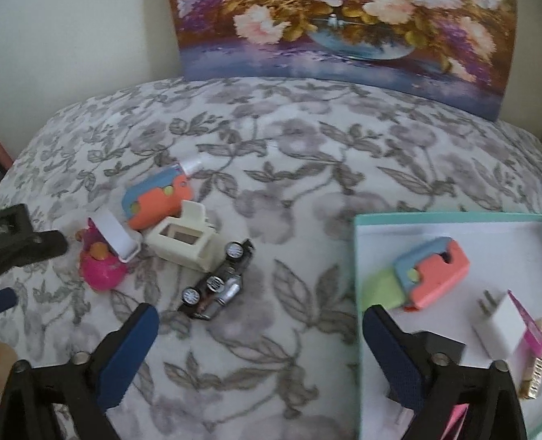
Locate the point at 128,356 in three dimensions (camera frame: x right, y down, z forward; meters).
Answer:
(-0.052, 0.050, 0.071)

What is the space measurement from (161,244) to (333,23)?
14.78 inches

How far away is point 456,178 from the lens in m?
0.23

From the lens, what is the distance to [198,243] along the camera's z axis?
0.18 m

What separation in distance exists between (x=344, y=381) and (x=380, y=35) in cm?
42.6

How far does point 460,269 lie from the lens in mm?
156

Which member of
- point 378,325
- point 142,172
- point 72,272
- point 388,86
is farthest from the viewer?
point 388,86

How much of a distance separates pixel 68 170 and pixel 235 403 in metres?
0.41

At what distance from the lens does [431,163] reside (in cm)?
24.5

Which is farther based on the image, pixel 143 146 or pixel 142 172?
pixel 143 146

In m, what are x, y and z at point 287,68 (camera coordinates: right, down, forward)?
(0.030, -0.247, 0.356)

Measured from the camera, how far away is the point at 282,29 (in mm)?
306

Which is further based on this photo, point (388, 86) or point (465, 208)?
point (388, 86)

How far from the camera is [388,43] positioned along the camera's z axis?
0.28 metres

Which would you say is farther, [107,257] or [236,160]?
[236,160]

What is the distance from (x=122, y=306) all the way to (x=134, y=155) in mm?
204

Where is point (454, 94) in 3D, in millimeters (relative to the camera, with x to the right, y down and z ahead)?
(310, -214, 300)

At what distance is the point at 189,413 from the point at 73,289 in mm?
171

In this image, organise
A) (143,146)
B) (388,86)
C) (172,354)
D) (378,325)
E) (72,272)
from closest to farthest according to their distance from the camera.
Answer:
(378,325) < (172,354) < (72,272) < (143,146) < (388,86)

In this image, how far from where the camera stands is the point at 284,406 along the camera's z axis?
0.451 ft

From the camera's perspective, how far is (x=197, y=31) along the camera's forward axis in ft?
1.06

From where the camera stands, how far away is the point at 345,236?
0.673 ft

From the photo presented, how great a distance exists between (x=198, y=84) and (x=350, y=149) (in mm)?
297
